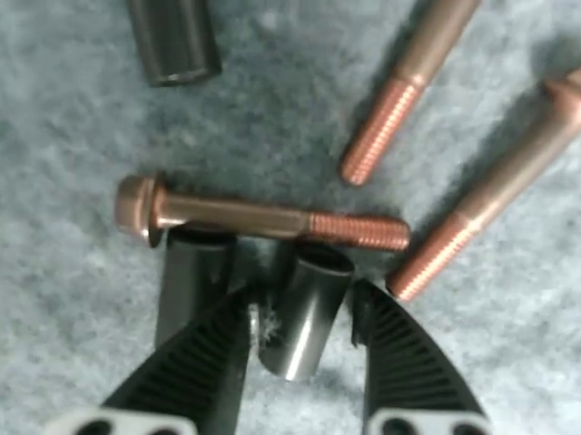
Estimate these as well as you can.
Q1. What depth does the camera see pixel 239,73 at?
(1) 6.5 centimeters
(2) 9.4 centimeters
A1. (2)

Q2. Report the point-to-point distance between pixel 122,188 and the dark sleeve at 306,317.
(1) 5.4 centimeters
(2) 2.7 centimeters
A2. (1)

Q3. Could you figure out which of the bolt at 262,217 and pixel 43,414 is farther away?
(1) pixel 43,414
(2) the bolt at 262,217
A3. (1)

